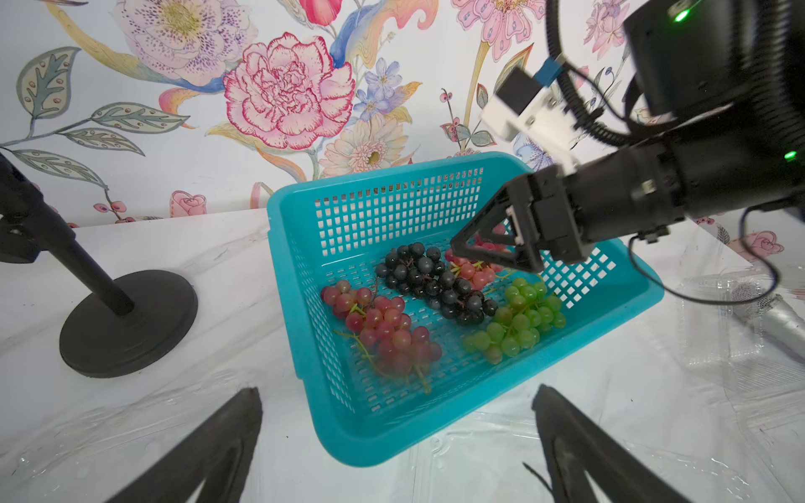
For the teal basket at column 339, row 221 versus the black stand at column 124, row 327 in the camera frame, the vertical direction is up.
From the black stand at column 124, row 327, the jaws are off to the right as seen in the photo.
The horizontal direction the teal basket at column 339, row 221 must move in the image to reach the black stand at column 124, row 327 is left.
